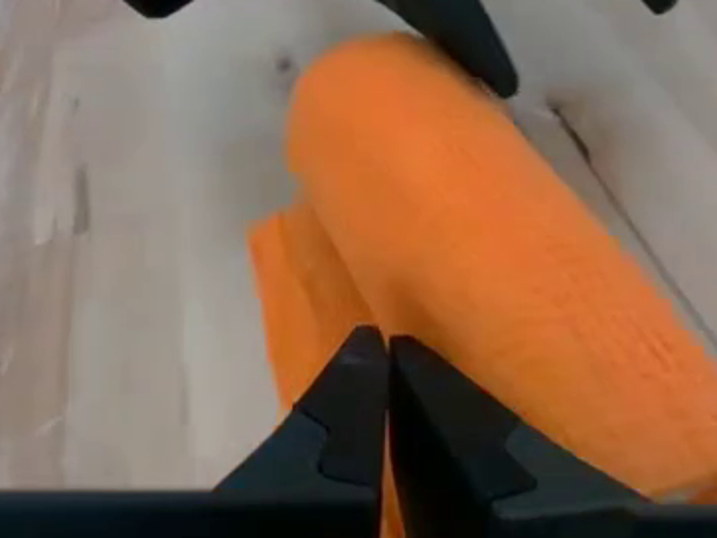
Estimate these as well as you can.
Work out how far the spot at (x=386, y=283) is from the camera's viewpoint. The estimated depth of the spot at (x=386, y=283) from the camera is 11.3 cm.
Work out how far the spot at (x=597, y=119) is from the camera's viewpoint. The estimated depth of the spot at (x=597, y=119) from the camera is 16.8 cm.
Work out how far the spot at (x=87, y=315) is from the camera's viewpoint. The estimated depth of the spot at (x=87, y=315) from the camera is 16.1 cm.
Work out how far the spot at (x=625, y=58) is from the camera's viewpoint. The estimated depth of the spot at (x=625, y=58) from the camera is 17.8 cm.
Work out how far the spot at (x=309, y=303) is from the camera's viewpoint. The estimated depth of the spot at (x=309, y=303) from the camera is 14.8 cm.
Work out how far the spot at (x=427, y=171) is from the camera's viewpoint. The estimated depth of the spot at (x=427, y=171) from the camera is 11.1 cm.
